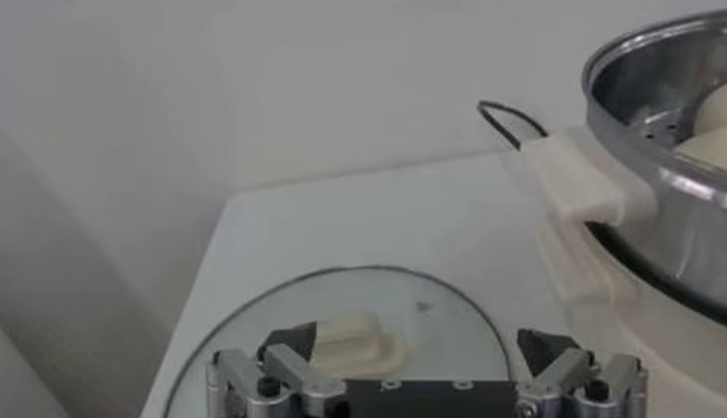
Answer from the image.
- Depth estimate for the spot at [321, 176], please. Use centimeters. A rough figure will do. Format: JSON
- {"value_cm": 69}
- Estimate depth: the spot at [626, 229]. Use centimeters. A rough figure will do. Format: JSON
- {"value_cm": 25}
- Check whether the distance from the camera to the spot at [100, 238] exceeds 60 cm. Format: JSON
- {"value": true}
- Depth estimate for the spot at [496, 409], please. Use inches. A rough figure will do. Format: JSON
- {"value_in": 6}
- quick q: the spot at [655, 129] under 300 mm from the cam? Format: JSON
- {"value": false}
